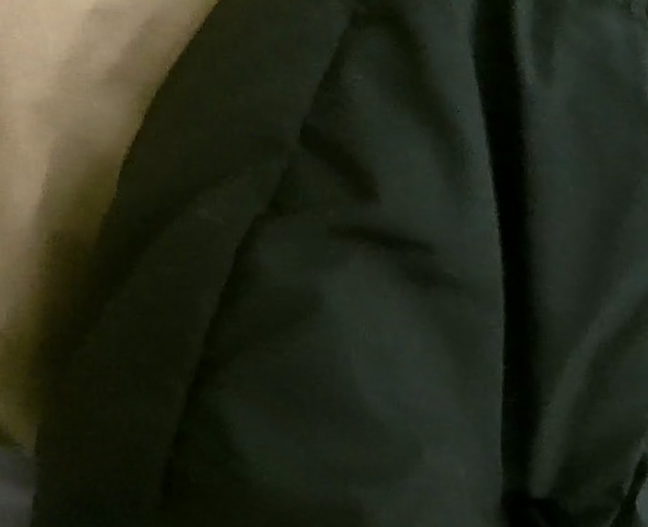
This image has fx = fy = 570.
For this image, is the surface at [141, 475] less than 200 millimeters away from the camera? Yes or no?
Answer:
yes
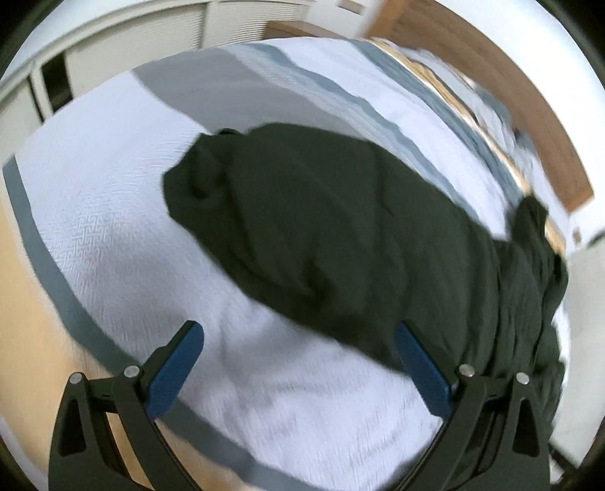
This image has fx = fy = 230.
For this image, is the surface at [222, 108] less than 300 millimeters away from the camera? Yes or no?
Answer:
yes
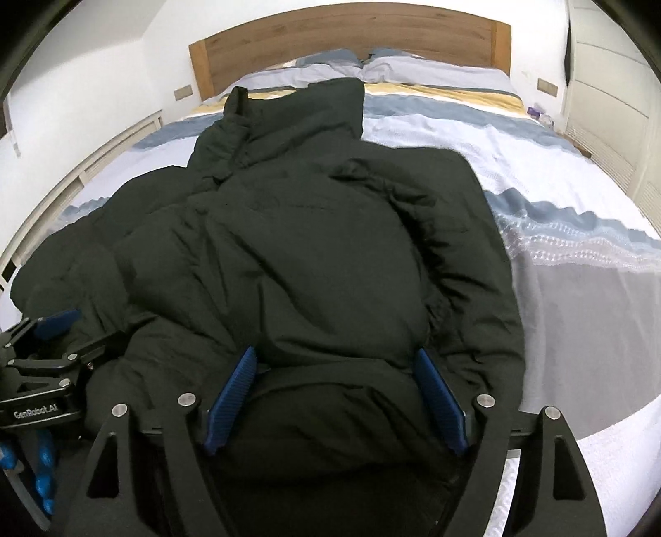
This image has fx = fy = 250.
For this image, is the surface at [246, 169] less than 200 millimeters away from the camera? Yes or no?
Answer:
no
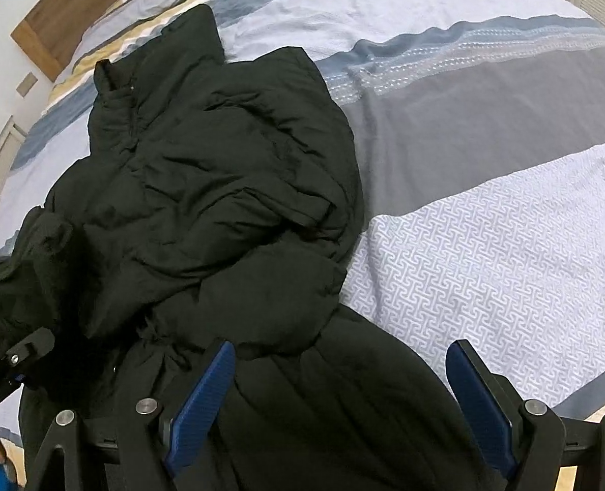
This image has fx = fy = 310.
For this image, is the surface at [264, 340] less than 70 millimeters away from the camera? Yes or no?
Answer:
no
